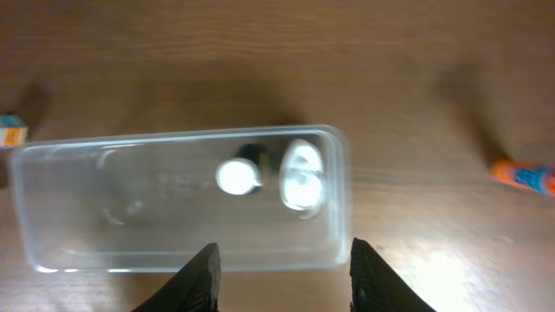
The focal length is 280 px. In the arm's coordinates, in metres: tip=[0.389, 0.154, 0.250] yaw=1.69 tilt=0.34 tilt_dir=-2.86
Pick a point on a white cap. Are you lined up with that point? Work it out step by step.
White cap: pixel (238, 174)
Where the gripper would land: (285, 181)
Error right in the picture ≈ -0.041 m
Error up in the picture ≈ 0.006 m
Picture right, in the arm's axes = (cos(yaw), sin(yaw)) = (cos(1.69), sin(1.69)) = (-0.119, 0.993)
Picture up, in the arm's axes = (-sin(yaw), cos(yaw)) = (-0.993, -0.119)
Move = error right · picture right + error up · picture up = -0.041 · (-0.119, 0.993) + 0.006 · (-0.993, -0.119) = (-0.001, -0.041) m
New position = tip + move = (0.389, 0.154) + (-0.001, -0.041) = (0.388, 0.113) m
Length of the move = √((-0.001)² + (-0.041)²) = 0.041 m
Lined up (within 0.02 m)? 0.041 ≥ 0.02, so no
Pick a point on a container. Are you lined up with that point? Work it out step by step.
Container: pixel (124, 207)
Where the gripper would land: (285, 181)
Error right in the picture ≈ -0.218 m
Error up in the picture ≈ -0.061 m
Picture right, in the arm's axes = (cos(yaw), sin(yaw)) = (cos(1.69), sin(1.69)) = (-0.119, 0.993)
Picture up, in the arm's axes = (-sin(yaw), cos(yaw)) = (-0.993, -0.119)
Move = error right · picture right + error up · picture up = -0.218 · (-0.119, 0.993) + (-0.061) · (-0.993, -0.119) = (0.087, -0.209) m
New position = tip + move = (0.389, 0.154) + (0.087, -0.209) = (0.476, -0.055) m
Length of the move = √(0.087² + (-0.209)²) = 0.226 m
Lined up (within 0.02 m)? 0.226 ≥ 0.02, so no
